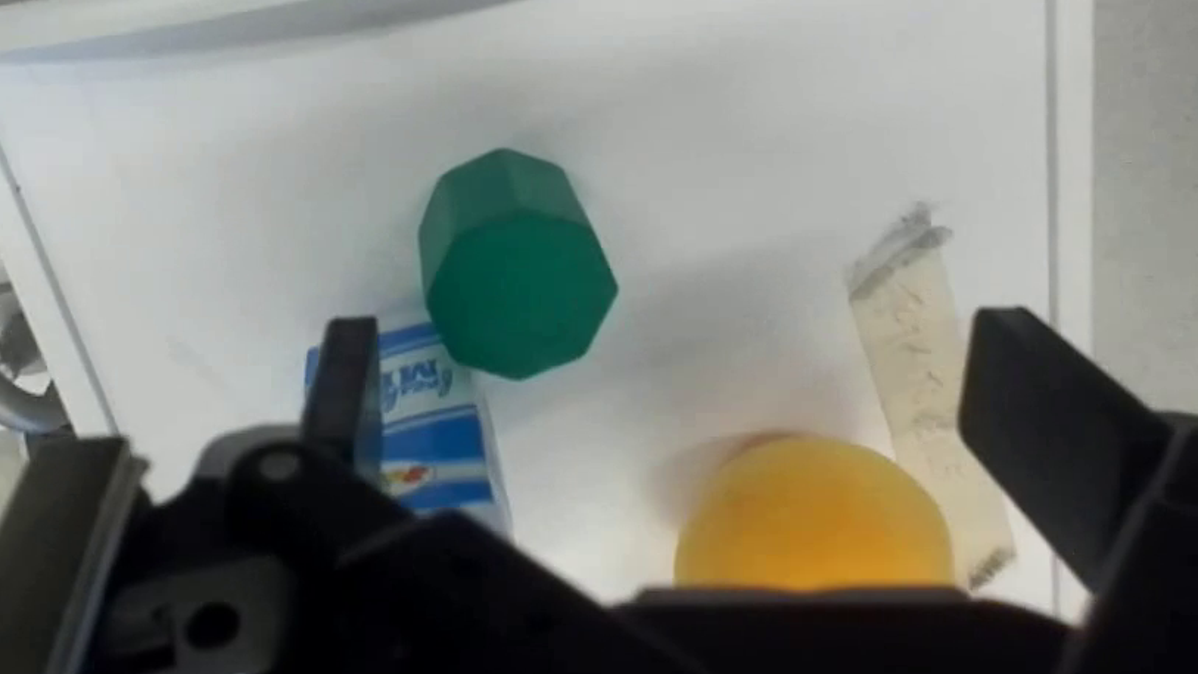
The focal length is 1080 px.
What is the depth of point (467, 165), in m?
0.25
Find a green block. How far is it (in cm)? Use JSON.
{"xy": [519, 278], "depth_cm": 22.2}
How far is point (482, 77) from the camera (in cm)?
24.5
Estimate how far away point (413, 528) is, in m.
0.10
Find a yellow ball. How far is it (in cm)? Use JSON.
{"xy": [814, 518], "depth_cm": 24.1}
